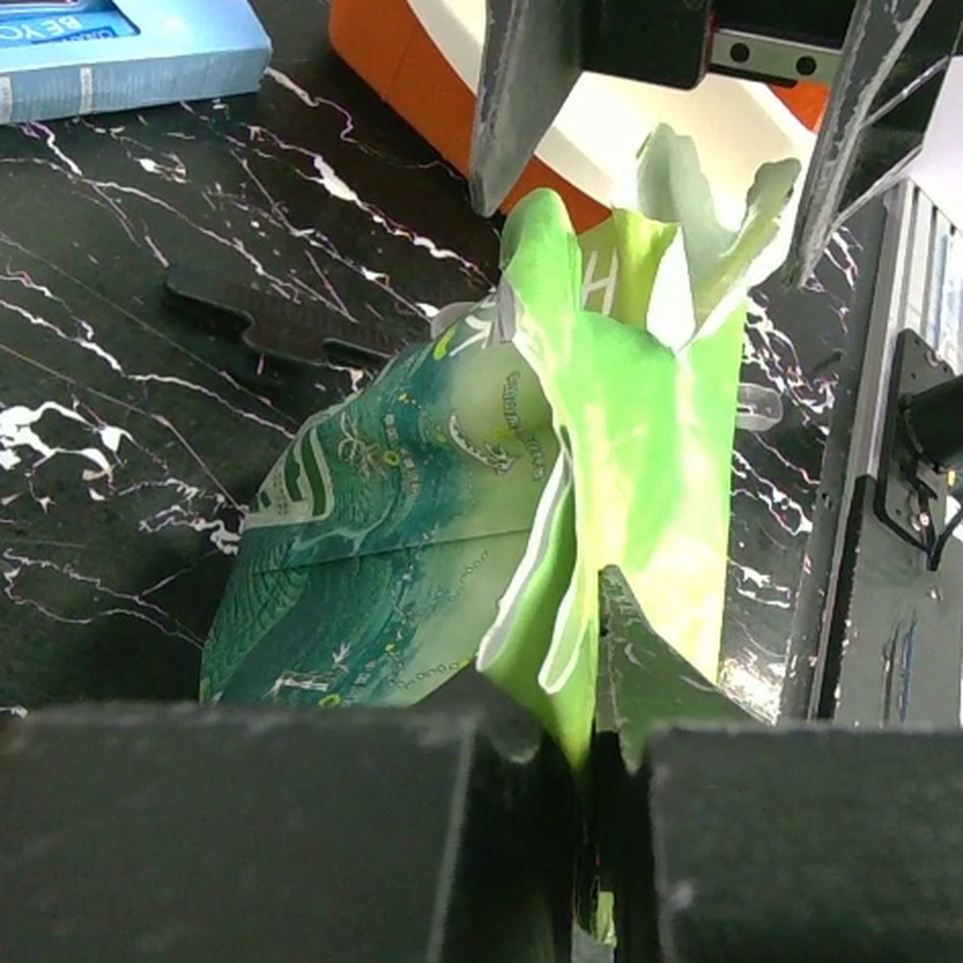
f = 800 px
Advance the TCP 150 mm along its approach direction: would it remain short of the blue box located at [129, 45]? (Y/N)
Y
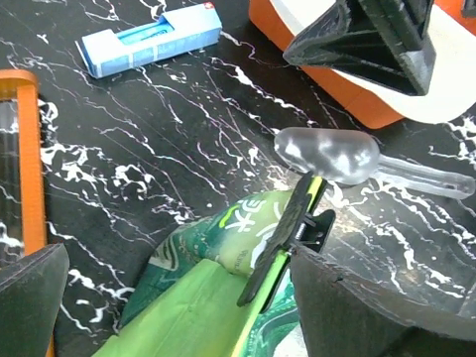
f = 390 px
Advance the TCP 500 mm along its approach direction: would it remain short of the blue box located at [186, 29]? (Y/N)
N
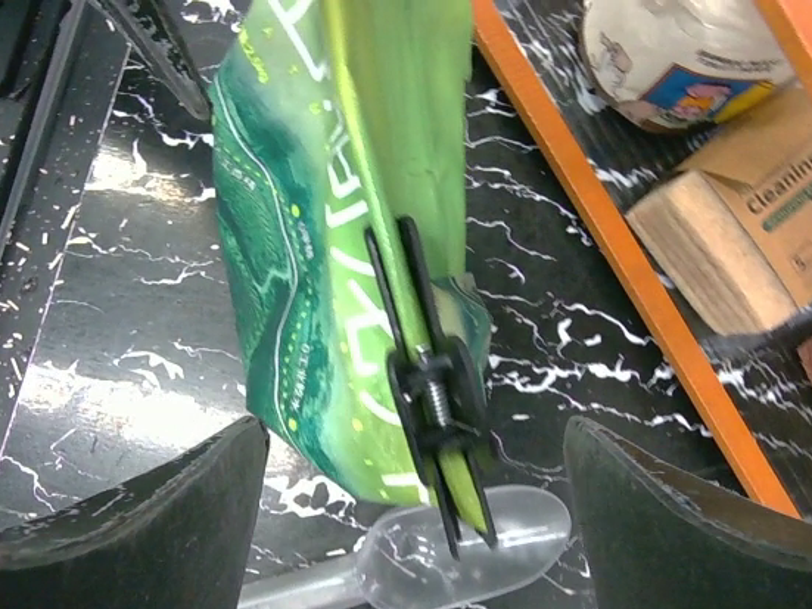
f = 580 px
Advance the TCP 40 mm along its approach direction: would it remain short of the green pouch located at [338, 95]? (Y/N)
Y
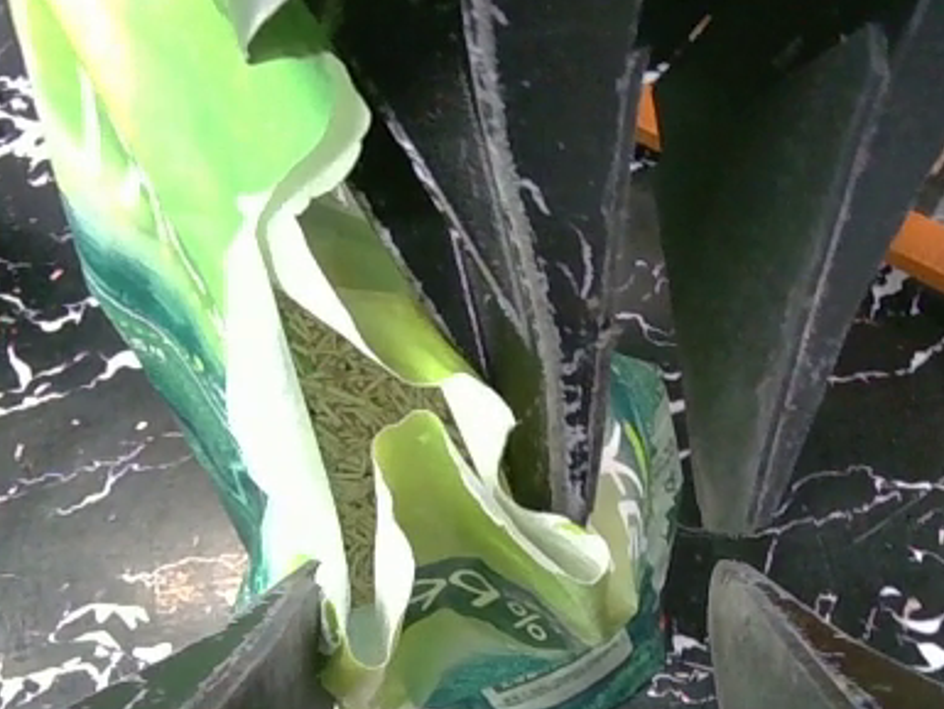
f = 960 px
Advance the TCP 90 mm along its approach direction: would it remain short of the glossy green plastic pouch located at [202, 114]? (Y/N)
N
